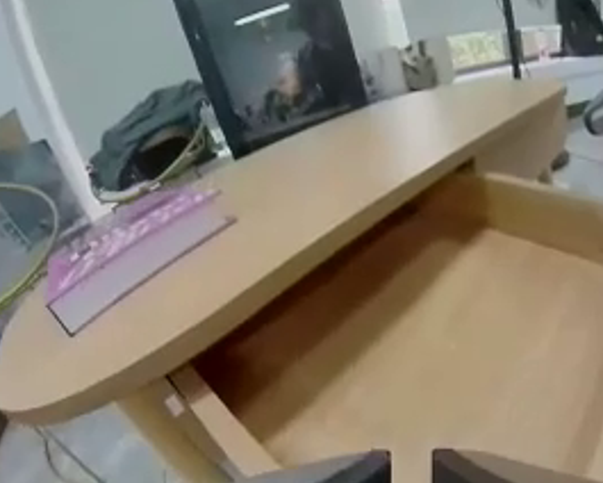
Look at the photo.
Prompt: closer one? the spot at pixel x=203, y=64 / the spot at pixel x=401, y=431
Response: Comparing the spot at pixel x=203, y=64 with the spot at pixel x=401, y=431, the nearer to the camera is the spot at pixel x=401, y=431.

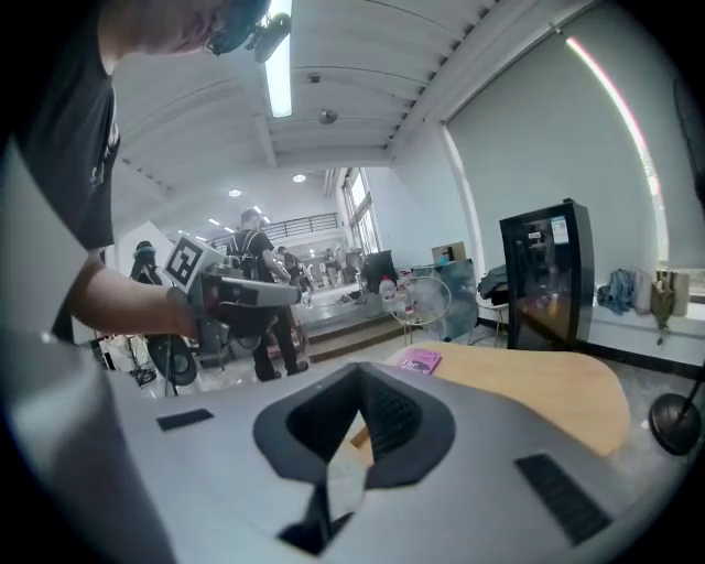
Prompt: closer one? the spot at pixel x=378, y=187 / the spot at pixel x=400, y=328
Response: Comparing the spot at pixel x=378, y=187 with the spot at pixel x=400, y=328, the nearer to the camera is the spot at pixel x=400, y=328.

